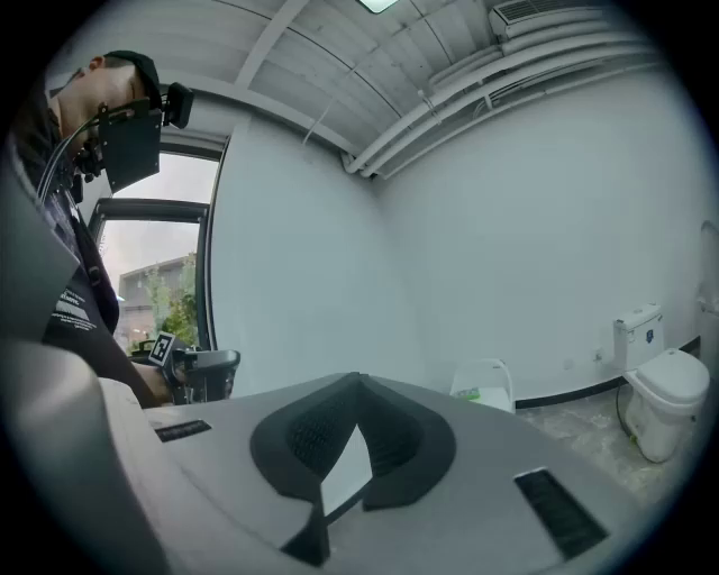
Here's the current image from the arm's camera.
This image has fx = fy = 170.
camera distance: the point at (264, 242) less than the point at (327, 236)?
Yes.
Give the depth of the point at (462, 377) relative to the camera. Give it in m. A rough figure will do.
Approx. 1.4m.
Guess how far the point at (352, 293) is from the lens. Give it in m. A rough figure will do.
Approx. 1.3m.
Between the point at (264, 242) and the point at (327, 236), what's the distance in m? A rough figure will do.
Approx. 0.5m.
